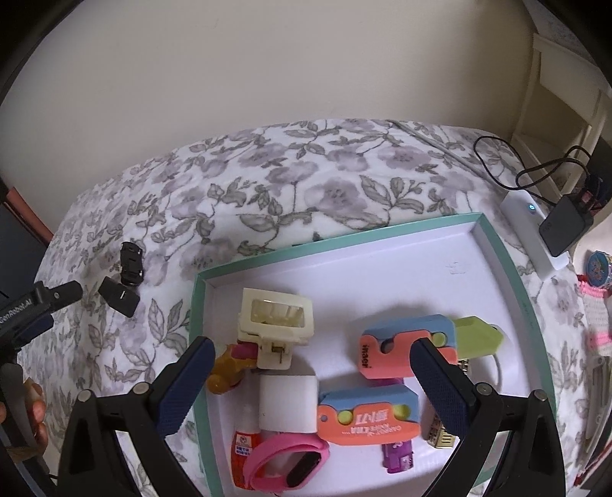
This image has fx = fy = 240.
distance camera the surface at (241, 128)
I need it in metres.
0.389 m

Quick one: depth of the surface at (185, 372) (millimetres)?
76 mm

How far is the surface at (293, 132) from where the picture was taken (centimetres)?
34.5 cm

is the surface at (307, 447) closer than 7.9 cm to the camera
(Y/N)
N

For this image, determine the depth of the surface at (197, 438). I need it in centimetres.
12.9 cm

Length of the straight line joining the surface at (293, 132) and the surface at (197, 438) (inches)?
16.6 in

